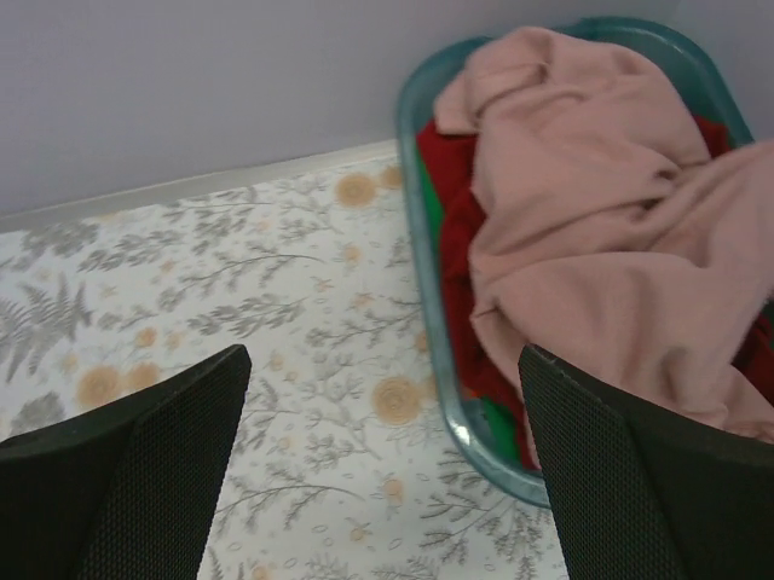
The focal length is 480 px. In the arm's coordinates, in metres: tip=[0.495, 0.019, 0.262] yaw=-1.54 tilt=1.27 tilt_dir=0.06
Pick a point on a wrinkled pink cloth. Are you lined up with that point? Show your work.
Wrinkled pink cloth: pixel (622, 256)
Spot straight below the gripper: (420, 438)
Offset right in the image ≈ 0.115 m
Offset up in the image ≈ 0.074 m
Image right, in the arm's axes = (cos(yaw), sin(yaw)) = (cos(-1.54), sin(-1.54)) = (0.031, -1.000)
Image up, in the arm's axes = (-sin(yaw), cos(yaw)) = (1.000, 0.031)
Move = offset right × image right + offset up × image up = 0.115 × (0.031, -1.000) + 0.074 × (1.000, 0.031) = (0.078, -0.113) m
Goal = tip + move = (0.495, 0.019) + (0.078, -0.113) = (0.573, -0.094) m
Distance to move = √(0.078² + (-0.113)²) = 0.137 m
Lined up (within 0.02 m)? 0.137 ≥ 0.02, so no
